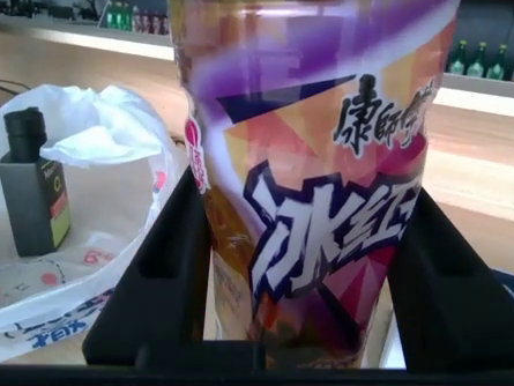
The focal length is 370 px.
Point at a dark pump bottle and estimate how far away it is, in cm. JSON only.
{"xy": [32, 179], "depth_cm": 33.4}
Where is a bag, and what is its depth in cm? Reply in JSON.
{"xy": [104, 139], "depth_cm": 33.5}
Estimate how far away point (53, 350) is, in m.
0.278
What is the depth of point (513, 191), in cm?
50.7
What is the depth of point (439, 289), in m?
0.076
